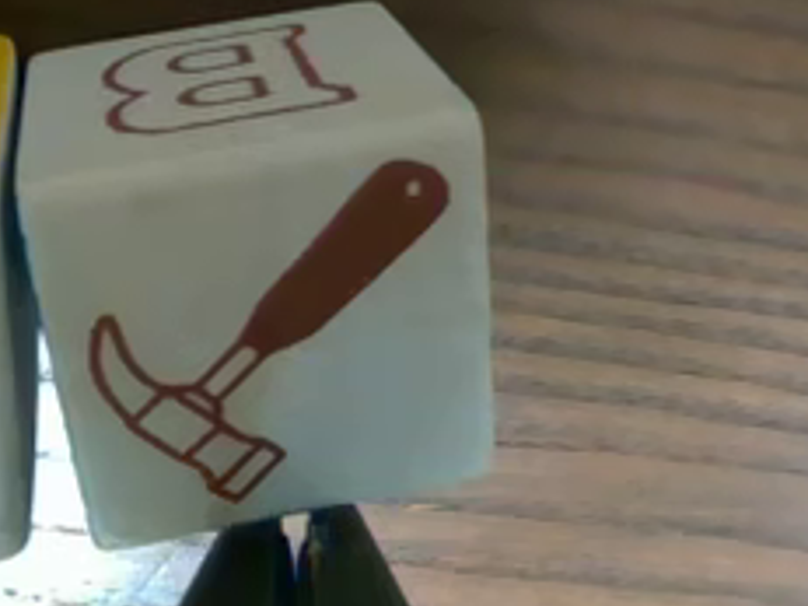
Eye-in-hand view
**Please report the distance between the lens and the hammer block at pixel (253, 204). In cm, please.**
Depth: 7.2 centimeters.

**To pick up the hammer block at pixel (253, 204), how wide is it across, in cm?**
2.9 centimeters wide.

